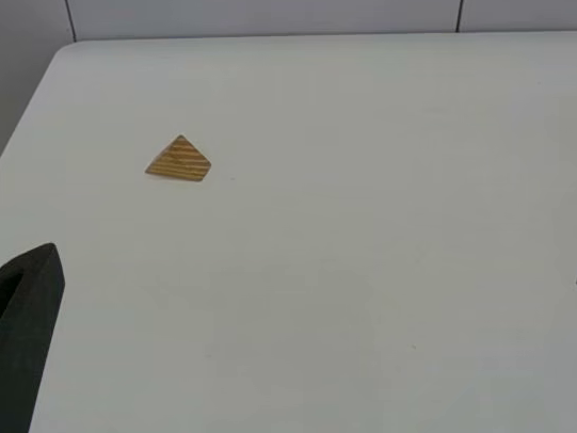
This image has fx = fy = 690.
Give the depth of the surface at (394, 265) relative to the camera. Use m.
Roughly 0.467m
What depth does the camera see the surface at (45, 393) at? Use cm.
Roughly 38.4cm
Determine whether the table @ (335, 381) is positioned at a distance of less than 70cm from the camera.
Yes
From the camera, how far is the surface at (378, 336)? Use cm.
Roughly 41.7cm
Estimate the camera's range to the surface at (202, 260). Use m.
Roughly 0.474m
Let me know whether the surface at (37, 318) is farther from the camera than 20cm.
No
